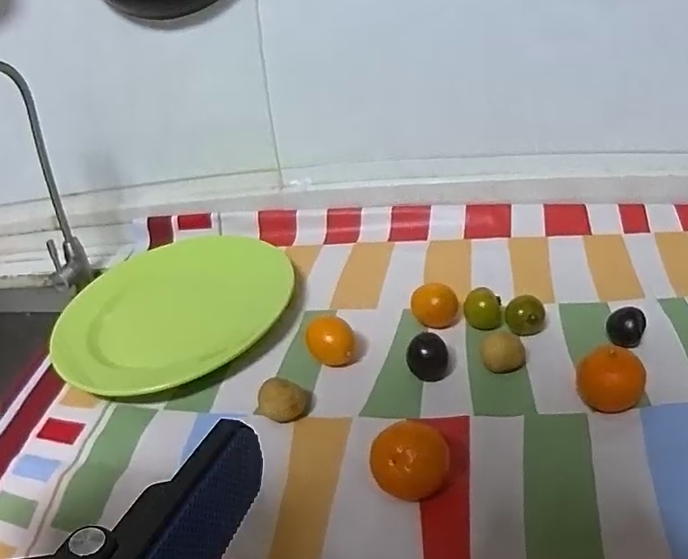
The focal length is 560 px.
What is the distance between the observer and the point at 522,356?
336 millimetres

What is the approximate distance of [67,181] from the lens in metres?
0.61

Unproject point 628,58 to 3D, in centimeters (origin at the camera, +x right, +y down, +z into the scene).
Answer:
(25.3, -20.7, 43.3)

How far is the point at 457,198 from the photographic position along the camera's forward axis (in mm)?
522

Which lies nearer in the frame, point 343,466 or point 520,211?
point 343,466

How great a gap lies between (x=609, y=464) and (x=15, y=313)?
1.990 ft

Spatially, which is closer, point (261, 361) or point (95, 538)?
point (95, 538)

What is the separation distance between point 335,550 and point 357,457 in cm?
6.2

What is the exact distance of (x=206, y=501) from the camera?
0.09m

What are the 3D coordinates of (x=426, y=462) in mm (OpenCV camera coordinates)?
(37, 89, 260)

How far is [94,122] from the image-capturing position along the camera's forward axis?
0.57 meters

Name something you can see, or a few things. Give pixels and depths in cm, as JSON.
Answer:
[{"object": "large round orange", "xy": [410, 459], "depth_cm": 26.0}, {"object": "round lime-green plate", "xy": [122, 369], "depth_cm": 40.0}]

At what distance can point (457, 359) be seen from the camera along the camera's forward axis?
0.36 m

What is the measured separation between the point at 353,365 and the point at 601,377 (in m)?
0.16

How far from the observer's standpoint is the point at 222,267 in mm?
504

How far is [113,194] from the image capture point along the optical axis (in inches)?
23.94

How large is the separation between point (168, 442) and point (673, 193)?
0.49 meters

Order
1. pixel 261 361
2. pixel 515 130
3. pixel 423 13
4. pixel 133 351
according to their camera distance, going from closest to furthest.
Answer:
pixel 261 361
pixel 133 351
pixel 423 13
pixel 515 130
